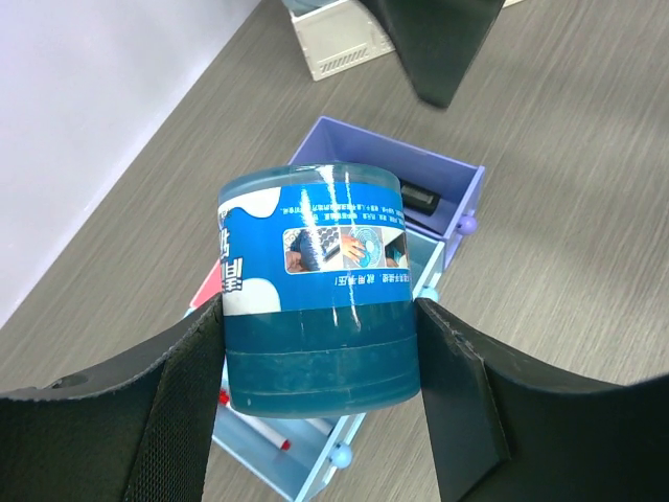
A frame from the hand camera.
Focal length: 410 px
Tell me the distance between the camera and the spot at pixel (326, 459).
roughly 29.6 cm
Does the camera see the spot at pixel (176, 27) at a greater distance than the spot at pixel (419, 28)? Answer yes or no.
yes
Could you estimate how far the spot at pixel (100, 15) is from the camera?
roughly 44.6 cm
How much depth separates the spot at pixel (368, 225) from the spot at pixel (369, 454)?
roughly 23.5 cm
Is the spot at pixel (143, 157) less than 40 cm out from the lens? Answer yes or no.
no
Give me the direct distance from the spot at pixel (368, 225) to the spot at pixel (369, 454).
roughly 29.7 cm
